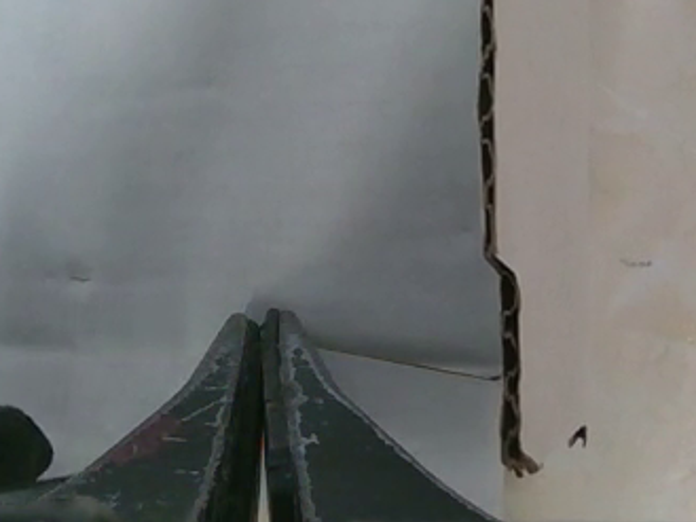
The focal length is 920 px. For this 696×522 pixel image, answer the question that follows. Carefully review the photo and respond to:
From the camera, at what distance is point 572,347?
0.451 feet

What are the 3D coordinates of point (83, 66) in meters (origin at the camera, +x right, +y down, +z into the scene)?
(-0.044, -0.032, 0.147)

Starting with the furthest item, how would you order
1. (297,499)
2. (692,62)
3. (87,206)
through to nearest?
(87,206), (692,62), (297,499)

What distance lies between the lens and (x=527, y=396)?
0.134 meters

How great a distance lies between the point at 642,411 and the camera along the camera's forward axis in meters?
0.138

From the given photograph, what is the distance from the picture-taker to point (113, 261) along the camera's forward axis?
0.491ft

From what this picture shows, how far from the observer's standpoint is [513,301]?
131 mm

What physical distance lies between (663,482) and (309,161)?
2.77 inches

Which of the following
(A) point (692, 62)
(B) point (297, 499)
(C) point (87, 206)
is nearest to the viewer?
(B) point (297, 499)

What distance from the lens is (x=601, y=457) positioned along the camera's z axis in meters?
0.140

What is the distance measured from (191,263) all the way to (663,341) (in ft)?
0.237

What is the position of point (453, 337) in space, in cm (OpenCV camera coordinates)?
(1.5, 1.1, 13.6)

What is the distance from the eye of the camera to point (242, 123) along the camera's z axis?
0.463 ft

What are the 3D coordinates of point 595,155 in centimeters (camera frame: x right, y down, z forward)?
(3.5, -1.5, 13.4)

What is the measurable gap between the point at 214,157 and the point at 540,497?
0.072 meters

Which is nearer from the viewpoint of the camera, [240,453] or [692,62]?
[240,453]

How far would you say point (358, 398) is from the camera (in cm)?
14.2

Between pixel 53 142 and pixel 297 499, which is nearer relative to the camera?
pixel 297 499

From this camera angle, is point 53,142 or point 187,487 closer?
point 187,487

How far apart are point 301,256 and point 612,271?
4.6 cm

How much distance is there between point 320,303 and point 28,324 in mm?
53

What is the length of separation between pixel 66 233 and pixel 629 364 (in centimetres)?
9.1

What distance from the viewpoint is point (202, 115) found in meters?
0.143
